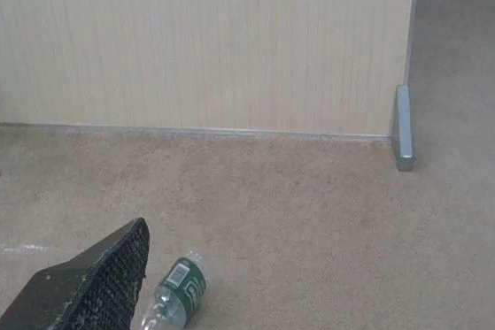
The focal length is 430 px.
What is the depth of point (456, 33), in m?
1.791
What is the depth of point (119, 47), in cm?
103.0
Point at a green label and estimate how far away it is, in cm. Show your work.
Position in the image: (184, 281)
Endpoints: (176, 295), (204, 277)
Span in pixels = sqrt((204 - 176)^2 + (295 - 277)^2) = 33 px
Physical span: about 4.7 cm
Depth = focal length * physical span / span in pixels = 430 * 4.7 / 33 = 61.2 cm
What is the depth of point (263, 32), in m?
0.995
